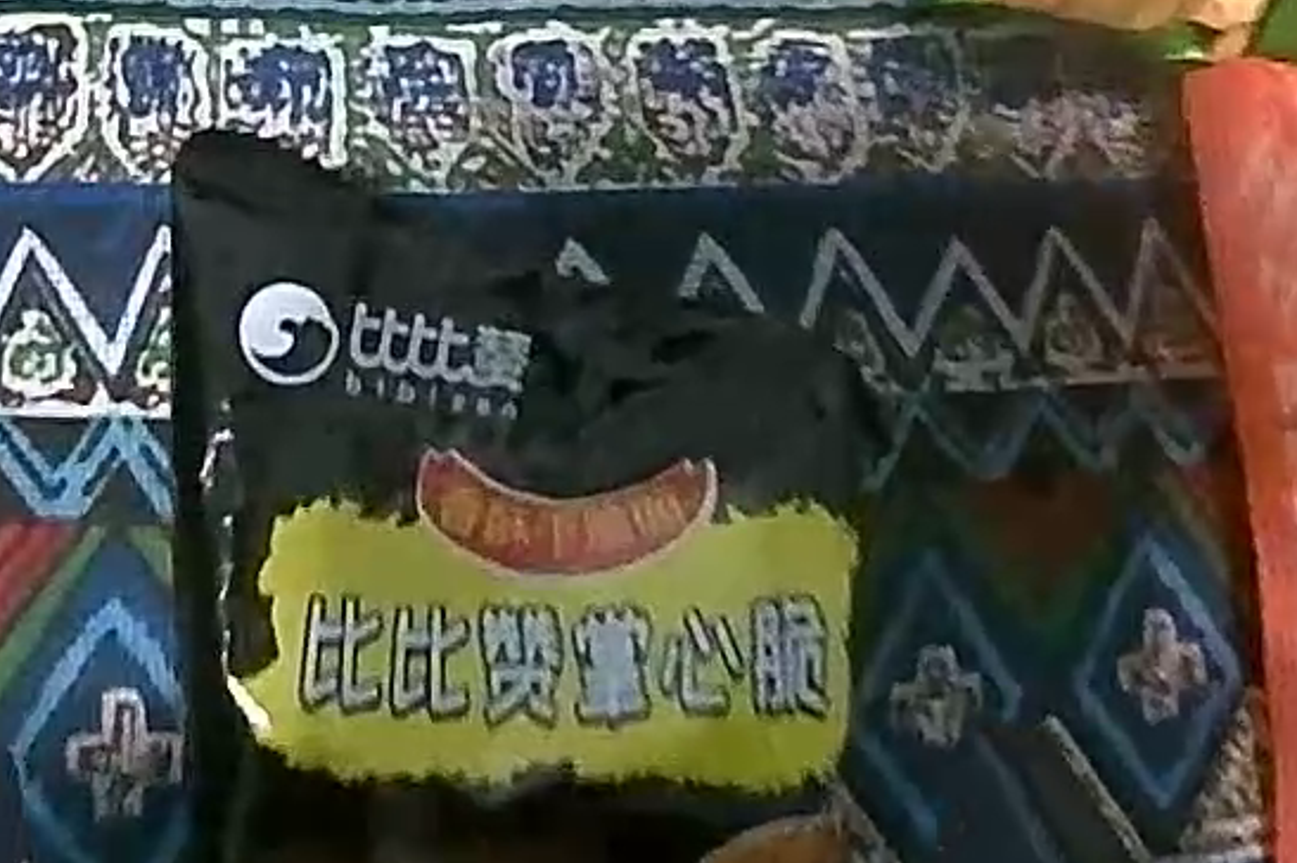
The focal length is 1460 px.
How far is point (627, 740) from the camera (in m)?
0.143
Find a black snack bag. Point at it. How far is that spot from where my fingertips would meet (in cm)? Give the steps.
Where the fingertips would meet: pixel (470, 729), depth ~ 13.1 cm
Black snack bag: pixel (513, 544), depth ~ 15.0 cm
Ahead = object depth - fingertip depth = 15.0 - 13.1 = 1.9 cm
Right of the fingertips ~ 0.4 cm
Down from the fingertips ~ -1.5 cm
Distance = sqrt(ahead**2 + right**2 + down**2) = sqrt(1.9**2 + 0.4**2 + (-1.5)**2) = 2.5 cm
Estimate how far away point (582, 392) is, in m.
0.157
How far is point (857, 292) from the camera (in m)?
0.198
